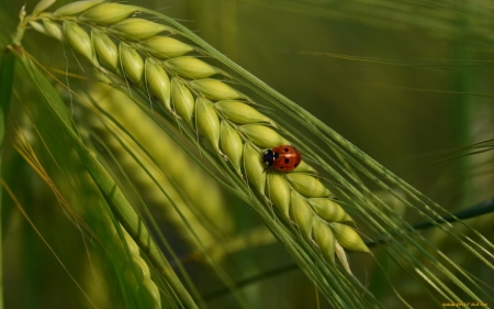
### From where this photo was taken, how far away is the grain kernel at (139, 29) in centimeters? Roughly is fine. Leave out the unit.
13

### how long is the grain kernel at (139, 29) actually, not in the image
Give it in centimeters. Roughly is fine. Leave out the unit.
1

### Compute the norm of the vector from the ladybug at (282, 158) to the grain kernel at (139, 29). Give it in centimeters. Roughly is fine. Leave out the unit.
3

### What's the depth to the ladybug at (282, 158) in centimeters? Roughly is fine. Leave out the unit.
14

